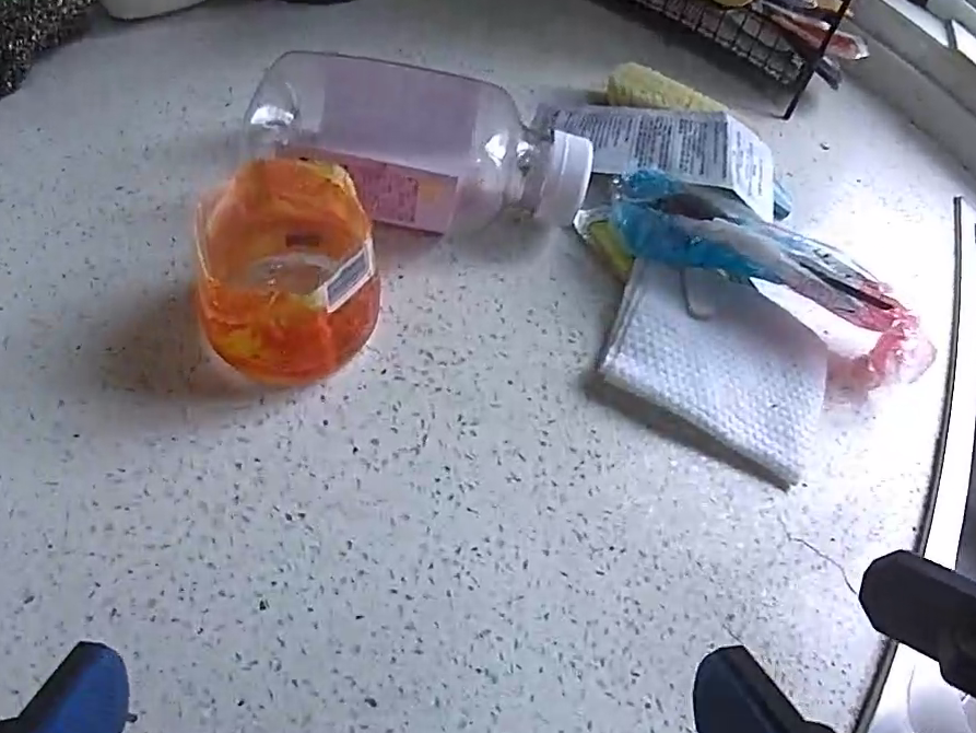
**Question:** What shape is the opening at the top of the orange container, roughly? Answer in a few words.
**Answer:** Roughly round

**Question:** How wide does the orange plastic cup at pixel (287, 292) measure?
**Answer:** 0.054 meters

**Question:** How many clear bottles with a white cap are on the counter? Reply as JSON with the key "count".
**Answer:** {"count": 1}

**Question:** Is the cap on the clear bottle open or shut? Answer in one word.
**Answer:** Shut

